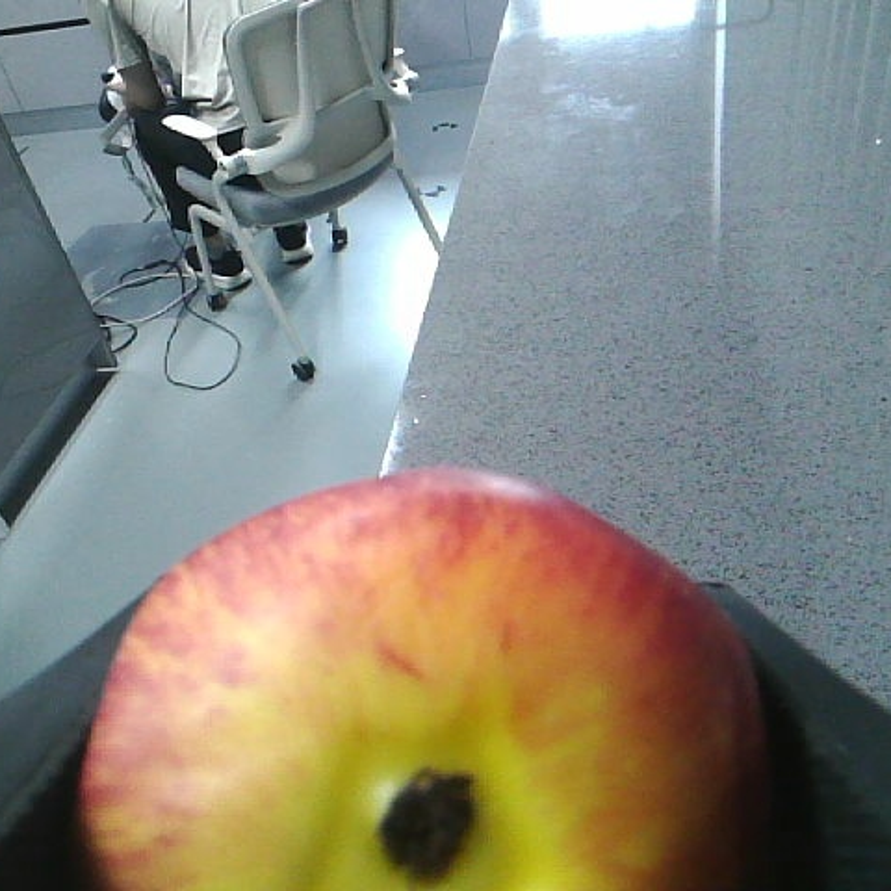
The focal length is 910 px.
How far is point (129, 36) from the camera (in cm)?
222.3
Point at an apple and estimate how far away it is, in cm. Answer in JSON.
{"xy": [433, 650], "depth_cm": 7.8}
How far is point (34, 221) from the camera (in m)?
2.173
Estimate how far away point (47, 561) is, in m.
1.956
